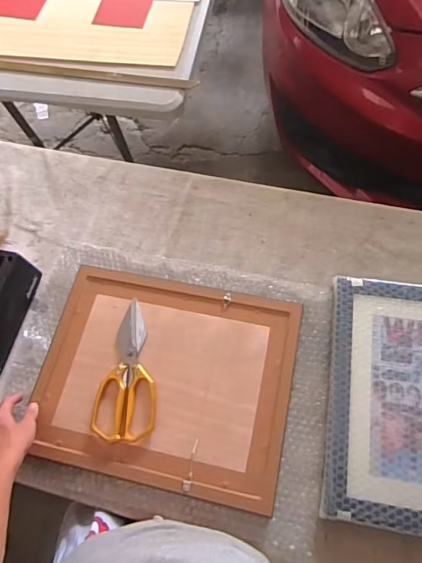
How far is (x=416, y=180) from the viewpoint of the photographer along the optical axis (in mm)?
1248

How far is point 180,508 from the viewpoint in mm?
650

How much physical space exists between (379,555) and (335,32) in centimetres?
116.7

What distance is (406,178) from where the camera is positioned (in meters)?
1.268

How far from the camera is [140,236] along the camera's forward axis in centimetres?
83.4

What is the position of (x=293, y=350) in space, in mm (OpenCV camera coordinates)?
(137, 112, 708)

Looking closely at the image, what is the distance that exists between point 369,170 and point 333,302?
0.768m

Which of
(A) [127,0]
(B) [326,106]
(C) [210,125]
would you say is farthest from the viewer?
(C) [210,125]

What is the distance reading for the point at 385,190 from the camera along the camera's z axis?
133.4 cm

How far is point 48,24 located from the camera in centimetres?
111.0

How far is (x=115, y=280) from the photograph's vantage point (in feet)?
2.608

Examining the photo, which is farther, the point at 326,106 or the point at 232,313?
the point at 326,106

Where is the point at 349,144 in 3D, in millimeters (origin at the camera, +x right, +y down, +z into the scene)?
(434, -429, 1306)

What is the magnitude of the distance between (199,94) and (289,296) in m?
1.542

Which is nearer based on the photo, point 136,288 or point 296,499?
point 296,499

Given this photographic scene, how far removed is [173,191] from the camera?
86.2 centimetres

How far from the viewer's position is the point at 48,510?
1.241m

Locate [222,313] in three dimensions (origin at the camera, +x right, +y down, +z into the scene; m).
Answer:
(0.020, 0.054, 0.740)

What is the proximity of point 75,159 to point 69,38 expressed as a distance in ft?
1.323

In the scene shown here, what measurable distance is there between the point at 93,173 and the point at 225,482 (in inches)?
25.54

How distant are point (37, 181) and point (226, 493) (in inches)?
28.12

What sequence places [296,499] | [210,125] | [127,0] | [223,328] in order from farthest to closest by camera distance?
[210,125]
[127,0]
[223,328]
[296,499]

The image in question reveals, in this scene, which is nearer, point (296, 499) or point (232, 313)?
point (296, 499)
